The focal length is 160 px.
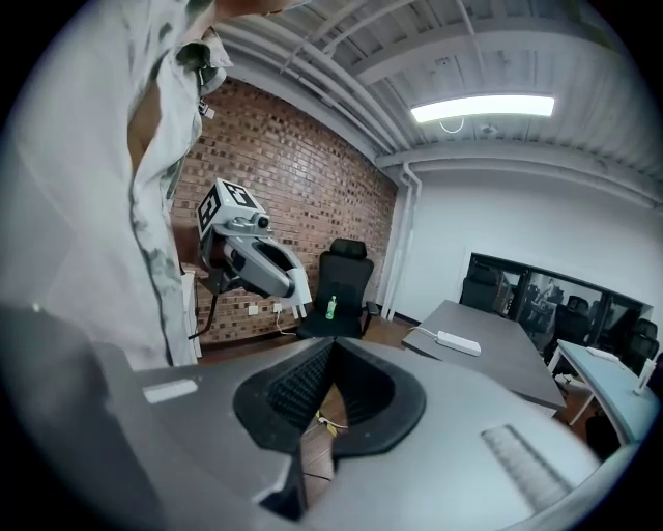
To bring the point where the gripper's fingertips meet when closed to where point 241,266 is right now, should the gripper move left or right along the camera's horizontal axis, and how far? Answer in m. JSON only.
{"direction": "left", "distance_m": 0.094}

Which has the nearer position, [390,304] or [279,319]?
[279,319]

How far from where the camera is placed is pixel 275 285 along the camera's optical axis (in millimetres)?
155

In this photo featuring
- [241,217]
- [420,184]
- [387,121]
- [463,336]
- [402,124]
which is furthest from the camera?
[420,184]

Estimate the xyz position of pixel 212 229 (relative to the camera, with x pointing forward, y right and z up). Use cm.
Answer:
(16.0, -14.5, 4.0)

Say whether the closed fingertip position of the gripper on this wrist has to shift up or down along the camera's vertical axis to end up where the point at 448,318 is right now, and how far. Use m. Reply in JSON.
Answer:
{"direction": "down", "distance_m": 0.316}

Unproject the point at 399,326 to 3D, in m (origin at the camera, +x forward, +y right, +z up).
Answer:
(2.120, 0.974, -0.934)

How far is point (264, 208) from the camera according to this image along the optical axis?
1.146 m

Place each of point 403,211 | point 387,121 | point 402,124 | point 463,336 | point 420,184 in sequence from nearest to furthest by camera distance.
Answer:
point 463,336 < point 387,121 < point 402,124 < point 420,184 < point 403,211

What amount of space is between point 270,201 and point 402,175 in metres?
1.811

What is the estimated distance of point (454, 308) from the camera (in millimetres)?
1089

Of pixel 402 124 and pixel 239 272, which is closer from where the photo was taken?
pixel 239 272

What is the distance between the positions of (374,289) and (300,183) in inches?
78.84

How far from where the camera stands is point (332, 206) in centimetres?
160.2

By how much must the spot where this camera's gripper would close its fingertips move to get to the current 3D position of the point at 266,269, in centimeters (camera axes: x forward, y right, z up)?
(4.8, -6.2, 4.7)

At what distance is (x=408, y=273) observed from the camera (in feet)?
7.288

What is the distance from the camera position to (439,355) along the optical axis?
0.496 m

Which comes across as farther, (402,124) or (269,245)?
(402,124)

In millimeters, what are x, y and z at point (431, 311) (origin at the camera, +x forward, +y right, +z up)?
(1960, 1392, -692)

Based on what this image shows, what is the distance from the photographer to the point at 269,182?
1.121 m

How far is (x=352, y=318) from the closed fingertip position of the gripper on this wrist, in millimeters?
1316

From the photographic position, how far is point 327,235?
165.1 cm

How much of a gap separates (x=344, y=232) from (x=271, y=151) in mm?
1115

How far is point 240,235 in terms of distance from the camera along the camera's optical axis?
0.181 metres

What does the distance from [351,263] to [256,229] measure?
1.207 meters

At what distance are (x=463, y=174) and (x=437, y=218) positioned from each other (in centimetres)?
77.0

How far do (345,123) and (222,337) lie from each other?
246.5 cm
